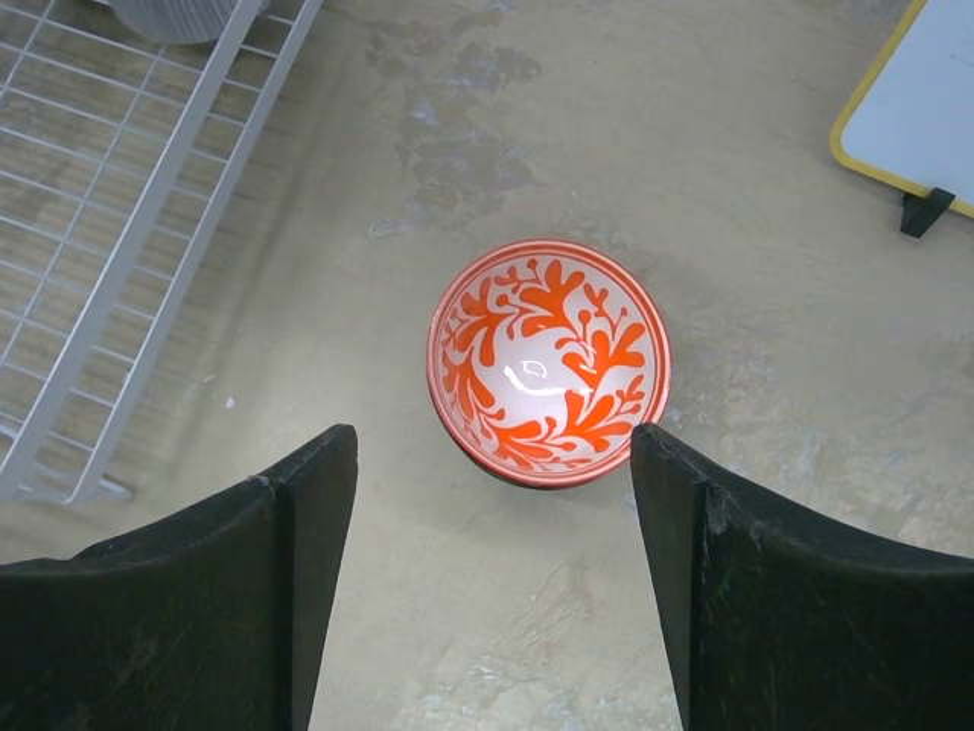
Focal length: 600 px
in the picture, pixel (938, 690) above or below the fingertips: below
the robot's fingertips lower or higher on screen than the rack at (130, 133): lower
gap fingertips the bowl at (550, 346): 18 cm
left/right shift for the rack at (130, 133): left by 26 cm
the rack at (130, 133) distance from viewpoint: 42 cm
